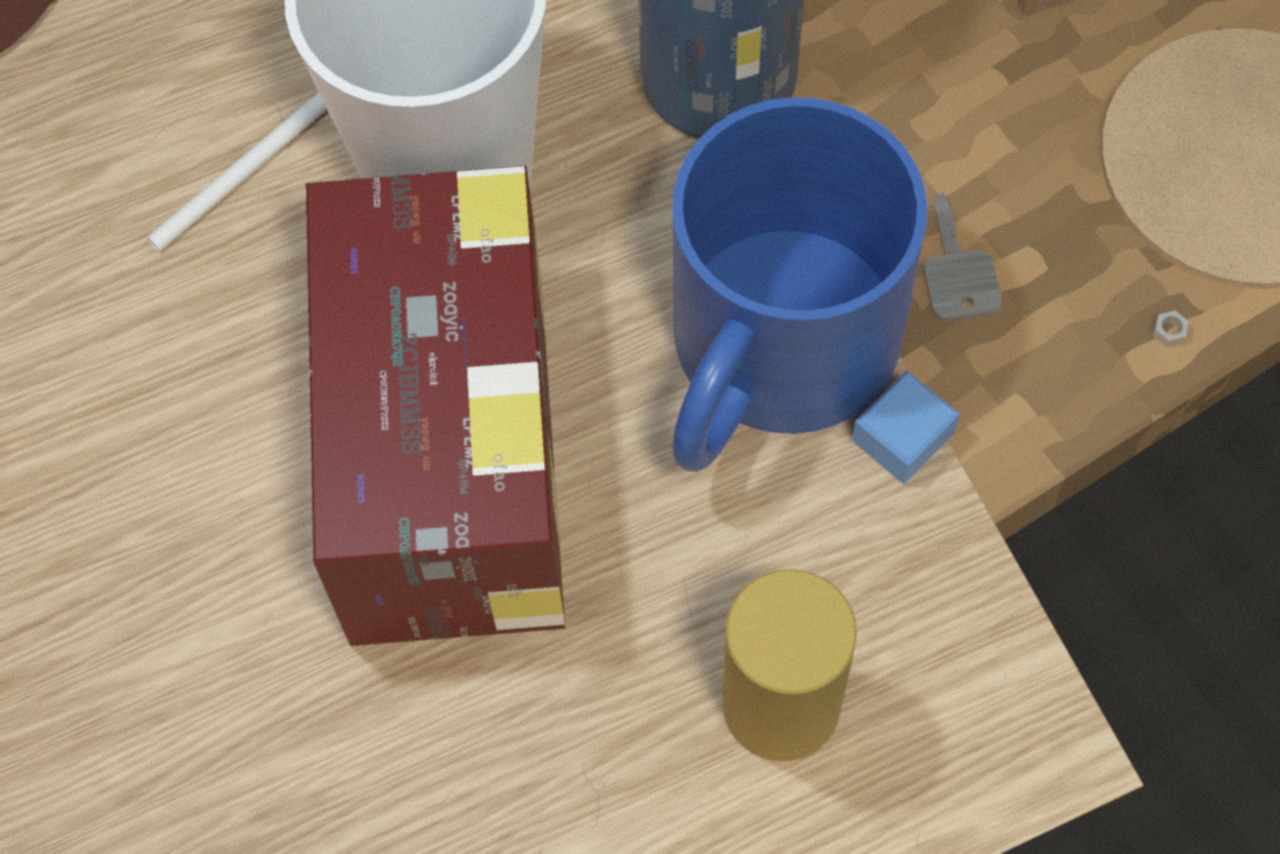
greater camera distance (the key at [959, 275], the box at [431, 407]):
the key
the nut at [1175, 321] observed depth:
709 millimetres
the surface at [551, 435] camera distance:
689 millimetres
measured depth of the cylinder at [787, 663]:
594 millimetres
